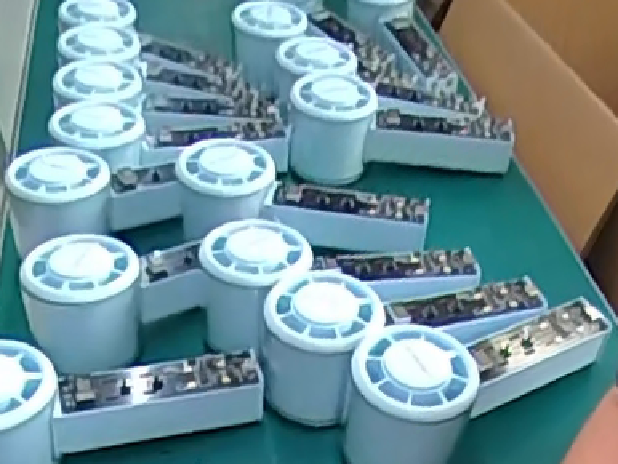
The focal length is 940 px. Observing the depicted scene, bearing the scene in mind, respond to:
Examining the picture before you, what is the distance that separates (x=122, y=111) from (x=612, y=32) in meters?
0.57

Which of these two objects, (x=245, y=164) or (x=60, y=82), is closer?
(x=245, y=164)

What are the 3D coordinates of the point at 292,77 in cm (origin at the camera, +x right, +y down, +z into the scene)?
(-1.2, -11.1, 68.4)

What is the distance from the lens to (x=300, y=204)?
0.58m

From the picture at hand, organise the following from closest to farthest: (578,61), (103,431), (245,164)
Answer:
1. (103,431)
2. (245,164)
3. (578,61)

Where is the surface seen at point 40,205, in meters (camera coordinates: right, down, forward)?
(-0.151, -0.015, 0.549)

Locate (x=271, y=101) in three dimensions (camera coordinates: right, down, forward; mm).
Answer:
(-27, -96, 704)

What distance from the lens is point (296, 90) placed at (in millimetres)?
645

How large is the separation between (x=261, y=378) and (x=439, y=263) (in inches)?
5.06

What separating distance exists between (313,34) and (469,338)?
349 millimetres

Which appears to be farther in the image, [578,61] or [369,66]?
[578,61]

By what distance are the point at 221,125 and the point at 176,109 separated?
3.8 cm

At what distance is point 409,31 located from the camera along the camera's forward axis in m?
0.80

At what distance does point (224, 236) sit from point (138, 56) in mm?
263

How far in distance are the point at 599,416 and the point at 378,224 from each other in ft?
0.69

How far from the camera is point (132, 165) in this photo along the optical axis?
1.965ft

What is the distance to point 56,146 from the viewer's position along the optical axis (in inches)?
23.22

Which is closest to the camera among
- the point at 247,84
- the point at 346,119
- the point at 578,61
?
the point at 346,119

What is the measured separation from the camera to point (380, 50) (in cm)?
76.3

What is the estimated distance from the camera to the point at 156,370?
0.46 meters

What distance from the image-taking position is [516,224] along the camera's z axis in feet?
2.14

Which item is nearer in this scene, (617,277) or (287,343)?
(287,343)

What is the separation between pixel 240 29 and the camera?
0.73 metres
